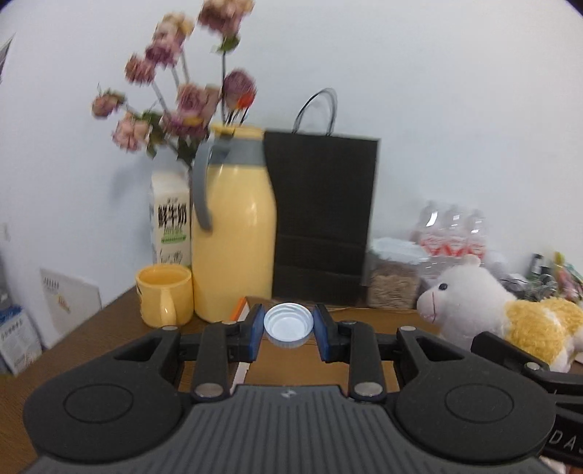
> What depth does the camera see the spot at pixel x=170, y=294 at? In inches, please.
14.4 in
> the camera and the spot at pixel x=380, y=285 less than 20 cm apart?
Nope
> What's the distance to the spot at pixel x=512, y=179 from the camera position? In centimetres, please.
52.9 cm
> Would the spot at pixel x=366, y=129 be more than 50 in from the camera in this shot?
Nope
